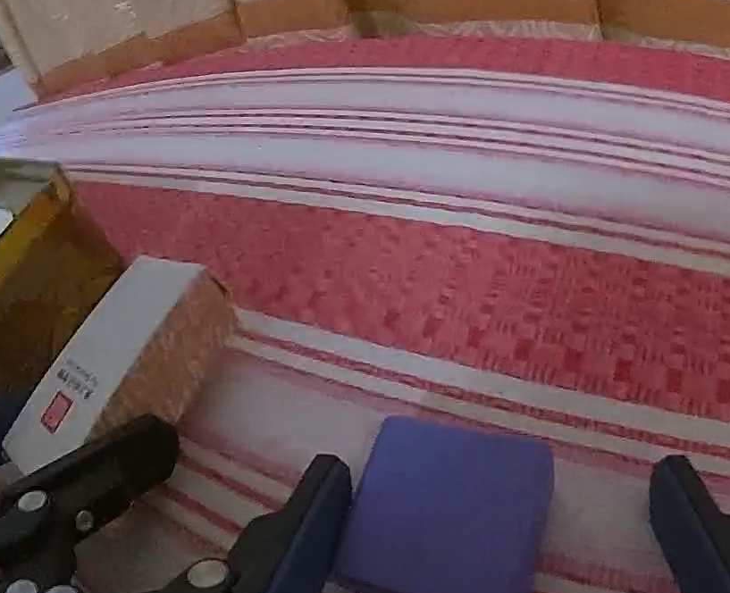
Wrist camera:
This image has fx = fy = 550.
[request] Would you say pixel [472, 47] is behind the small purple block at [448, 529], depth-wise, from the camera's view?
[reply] yes
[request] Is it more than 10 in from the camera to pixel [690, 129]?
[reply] no
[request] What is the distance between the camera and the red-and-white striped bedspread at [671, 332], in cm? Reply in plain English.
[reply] The distance between the lens and the red-and-white striped bedspread at [671, 332] is 13.4 cm.
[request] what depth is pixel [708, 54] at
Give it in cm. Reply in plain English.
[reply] Along the camera's viewing axis, pixel [708, 54] is 23.9 cm out.
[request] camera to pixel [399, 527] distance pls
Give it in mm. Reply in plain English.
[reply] In this image, the depth of pixel [399, 527] is roughly 103 mm.
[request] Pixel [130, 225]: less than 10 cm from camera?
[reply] no
